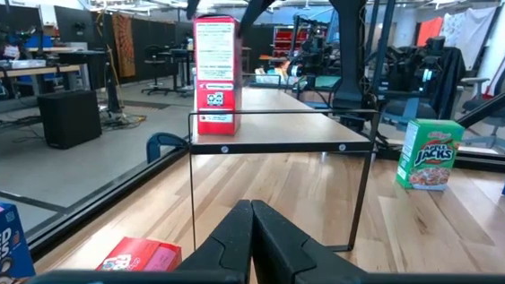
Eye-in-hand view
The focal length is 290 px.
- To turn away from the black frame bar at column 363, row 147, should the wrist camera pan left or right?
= left
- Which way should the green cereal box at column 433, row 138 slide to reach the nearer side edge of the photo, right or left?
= right
